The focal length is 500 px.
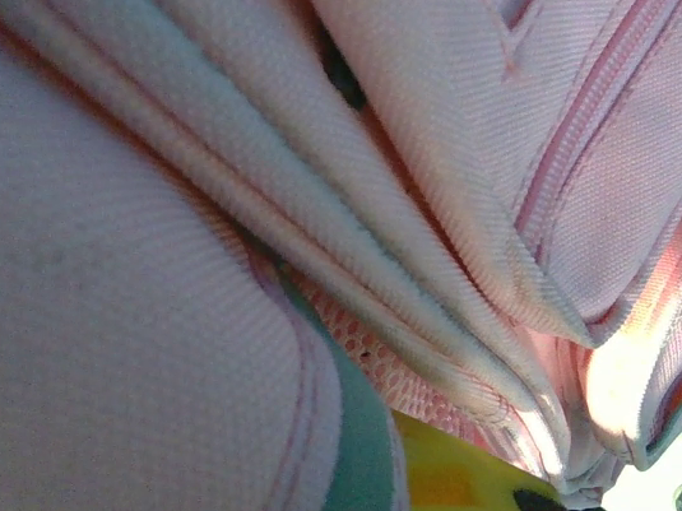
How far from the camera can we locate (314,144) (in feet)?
0.268

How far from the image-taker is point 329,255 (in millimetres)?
93

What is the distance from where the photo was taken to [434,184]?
0.101m

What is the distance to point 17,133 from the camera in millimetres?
56

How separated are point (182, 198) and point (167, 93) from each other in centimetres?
1.5

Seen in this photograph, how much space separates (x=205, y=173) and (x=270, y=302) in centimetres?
2.2

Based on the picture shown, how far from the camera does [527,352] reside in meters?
0.139

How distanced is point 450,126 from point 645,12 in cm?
7.9

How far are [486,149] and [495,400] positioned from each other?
0.073 meters

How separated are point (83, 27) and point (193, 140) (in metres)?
0.019

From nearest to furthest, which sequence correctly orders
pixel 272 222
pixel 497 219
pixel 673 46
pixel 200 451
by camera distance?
pixel 200 451 → pixel 272 222 → pixel 497 219 → pixel 673 46

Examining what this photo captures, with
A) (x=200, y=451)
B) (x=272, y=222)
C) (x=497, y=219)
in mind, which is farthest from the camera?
(x=497, y=219)

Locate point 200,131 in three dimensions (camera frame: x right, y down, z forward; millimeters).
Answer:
(-20, -18, 72)

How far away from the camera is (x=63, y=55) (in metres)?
0.063

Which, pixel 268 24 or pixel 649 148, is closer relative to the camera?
pixel 268 24

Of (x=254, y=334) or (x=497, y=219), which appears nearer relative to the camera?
(x=254, y=334)

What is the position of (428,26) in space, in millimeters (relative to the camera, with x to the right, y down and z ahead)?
(16, -41, 89)

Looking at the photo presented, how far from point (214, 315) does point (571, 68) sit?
10.9cm

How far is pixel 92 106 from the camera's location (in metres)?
0.066

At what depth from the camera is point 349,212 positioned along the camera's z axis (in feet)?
0.300

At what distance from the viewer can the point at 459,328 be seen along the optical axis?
0.120 metres

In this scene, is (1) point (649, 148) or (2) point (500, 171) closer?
(2) point (500, 171)

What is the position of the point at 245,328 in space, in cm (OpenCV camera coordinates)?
(-1.3, 1.0, 6.6)
